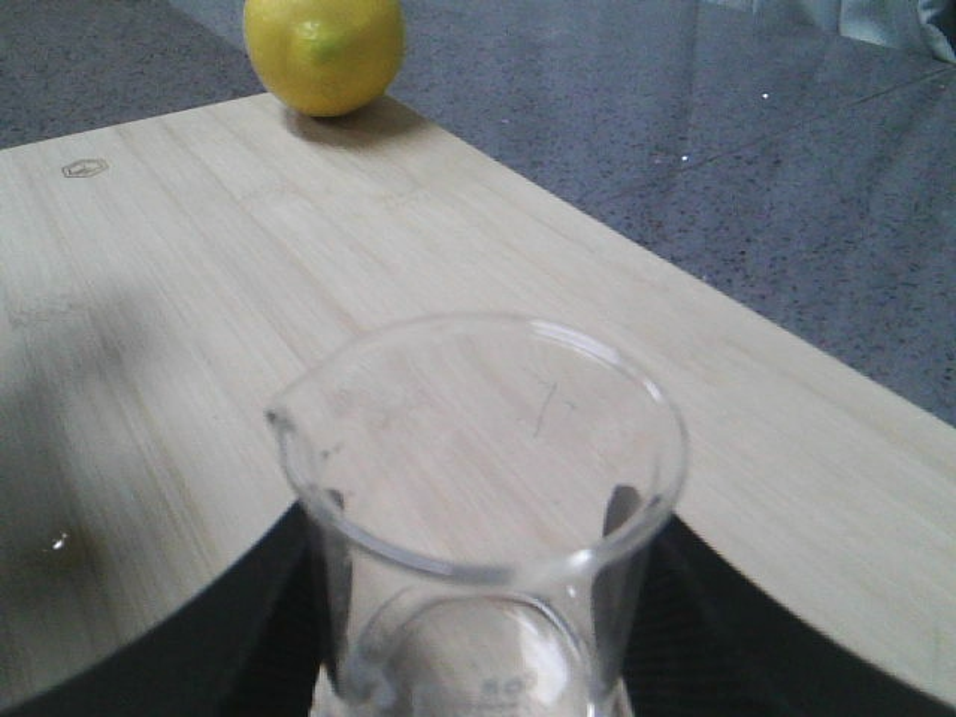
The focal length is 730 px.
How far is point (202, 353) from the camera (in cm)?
19.9
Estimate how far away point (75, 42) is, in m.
0.479
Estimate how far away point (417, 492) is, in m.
0.121
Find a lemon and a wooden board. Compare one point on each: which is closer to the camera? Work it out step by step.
Lemon: at (326, 56), depth ≈ 27.7 cm
Wooden board: at (241, 235), depth ≈ 24.7 cm
Compare the depths: 24.7 < 27.7
Closer: wooden board
